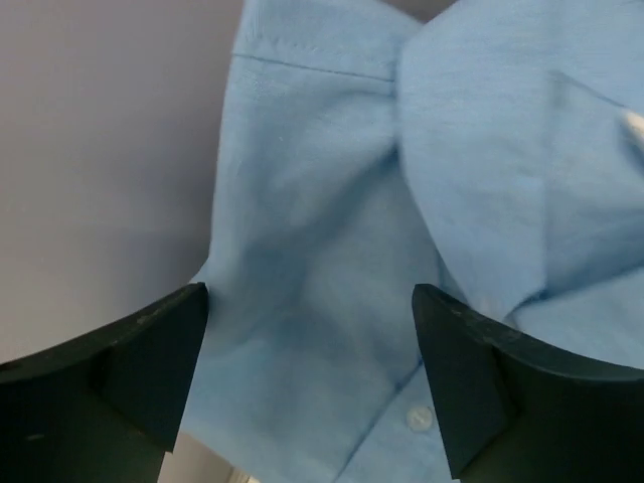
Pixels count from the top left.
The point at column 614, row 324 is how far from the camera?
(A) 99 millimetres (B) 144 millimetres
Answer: (B) 144 millimetres
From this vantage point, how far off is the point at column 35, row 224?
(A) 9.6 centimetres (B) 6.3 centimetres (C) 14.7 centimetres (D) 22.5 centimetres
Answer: (C) 14.7 centimetres
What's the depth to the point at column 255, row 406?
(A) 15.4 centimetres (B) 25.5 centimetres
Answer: (A) 15.4 centimetres
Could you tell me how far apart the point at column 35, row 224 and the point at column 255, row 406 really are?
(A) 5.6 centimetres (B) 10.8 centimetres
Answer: (B) 10.8 centimetres
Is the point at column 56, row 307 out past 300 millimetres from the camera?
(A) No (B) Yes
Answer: (A) No
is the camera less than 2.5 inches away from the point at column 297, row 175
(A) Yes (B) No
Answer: (B) No
